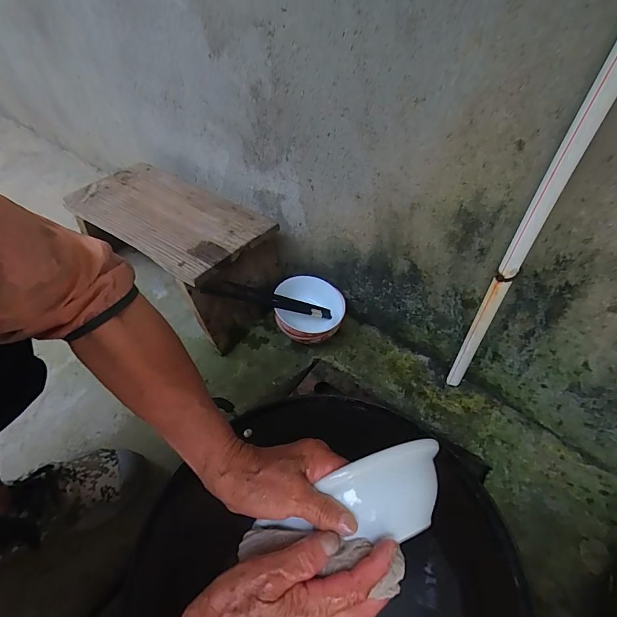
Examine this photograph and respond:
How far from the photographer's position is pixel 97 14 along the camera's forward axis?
0.750 m

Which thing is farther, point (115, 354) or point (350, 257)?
point (350, 257)

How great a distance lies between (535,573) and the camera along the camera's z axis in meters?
0.461

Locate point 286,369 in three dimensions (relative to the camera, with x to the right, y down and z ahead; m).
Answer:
(-0.040, 0.110, 0.666)

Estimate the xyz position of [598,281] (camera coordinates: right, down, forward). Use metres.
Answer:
(0.315, -0.029, 0.400)

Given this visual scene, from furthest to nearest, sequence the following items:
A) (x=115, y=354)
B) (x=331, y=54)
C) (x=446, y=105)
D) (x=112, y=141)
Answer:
(x=112, y=141)
(x=331, y=54)
(x=446, y=105)
(x=115, y=354)

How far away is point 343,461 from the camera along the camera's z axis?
0.301m

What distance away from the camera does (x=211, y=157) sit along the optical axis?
0.749 meters

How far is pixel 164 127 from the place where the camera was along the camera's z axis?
0.822m

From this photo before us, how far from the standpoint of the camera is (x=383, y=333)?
69.2 cm

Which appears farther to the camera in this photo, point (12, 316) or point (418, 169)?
point (418, 169)

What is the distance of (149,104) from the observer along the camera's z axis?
2.674 feet

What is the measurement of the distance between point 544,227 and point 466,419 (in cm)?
32.1

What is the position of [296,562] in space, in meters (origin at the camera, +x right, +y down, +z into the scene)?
(-0.008, 0.179, 0.259)

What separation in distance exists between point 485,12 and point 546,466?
1.871ft

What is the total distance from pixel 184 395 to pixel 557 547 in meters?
0.515

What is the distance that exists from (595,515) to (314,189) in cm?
61.7

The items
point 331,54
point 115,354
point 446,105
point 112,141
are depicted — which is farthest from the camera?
point 112,141

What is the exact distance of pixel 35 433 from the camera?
1.971 feet

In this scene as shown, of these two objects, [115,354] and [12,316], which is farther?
[115,354]

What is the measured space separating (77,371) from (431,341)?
64.3cm

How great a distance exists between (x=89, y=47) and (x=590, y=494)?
1280 millimetres

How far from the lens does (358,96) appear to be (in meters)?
0.461
